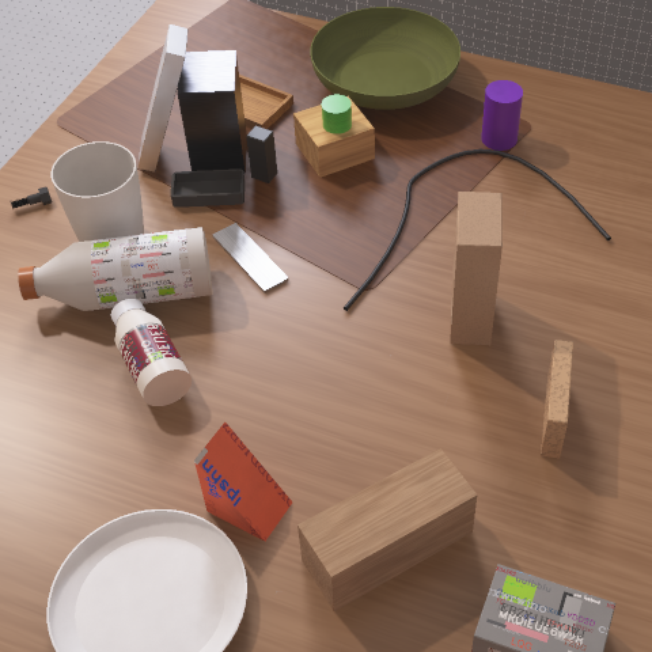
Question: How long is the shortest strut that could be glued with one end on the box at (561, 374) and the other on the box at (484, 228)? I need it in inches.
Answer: 2.4 in.

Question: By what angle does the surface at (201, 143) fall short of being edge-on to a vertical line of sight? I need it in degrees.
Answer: 0 deg.

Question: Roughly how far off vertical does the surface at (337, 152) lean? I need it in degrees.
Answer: 0 deg.

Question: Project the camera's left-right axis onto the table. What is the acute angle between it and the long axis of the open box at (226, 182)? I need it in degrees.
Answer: 2 deg.

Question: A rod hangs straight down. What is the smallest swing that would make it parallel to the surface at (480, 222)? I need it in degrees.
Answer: 90 deg.

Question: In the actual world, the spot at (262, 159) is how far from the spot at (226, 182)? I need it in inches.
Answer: 2.0 in.

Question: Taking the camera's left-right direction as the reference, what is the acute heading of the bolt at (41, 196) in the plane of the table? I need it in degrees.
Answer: 22 deg.

